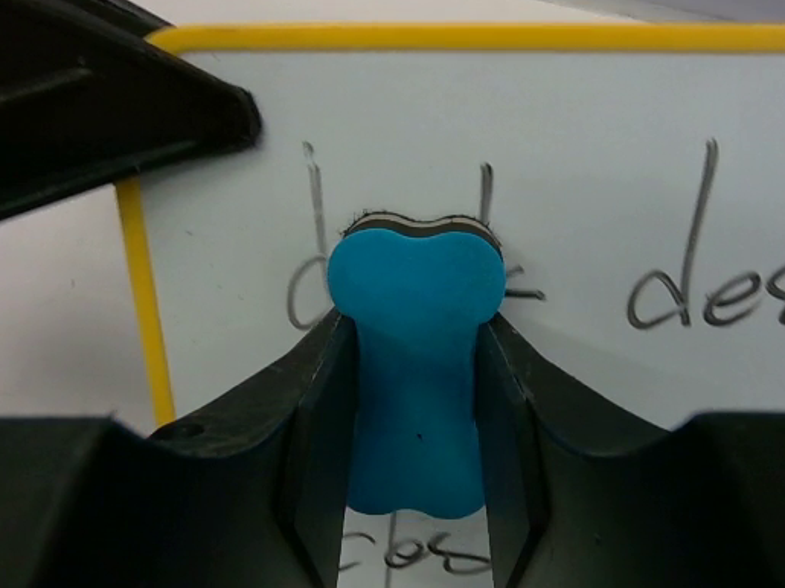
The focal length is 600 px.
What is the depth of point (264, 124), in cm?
13.8
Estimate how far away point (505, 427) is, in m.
0.09
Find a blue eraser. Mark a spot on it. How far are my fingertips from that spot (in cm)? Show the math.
Where the fingertips would meet: pixel (405, 312), depth ≈ 14.9 cm
Blue eraser: pixel (413, 278), depth ≈ 12.8 cm
Ahead = object depth − fingertip depth = 12.8 − 14.9 = -2.1 cm
Right of the fingertips ≈ 0.2 cm
Down from the fingertips ≈ -1.0 cm
Straight-line distance = √(ahead² + right² + down²) = √((-2.1)² + 0.2² + (-1.0)²) = 2.3 cm
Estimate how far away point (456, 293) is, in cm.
12.8
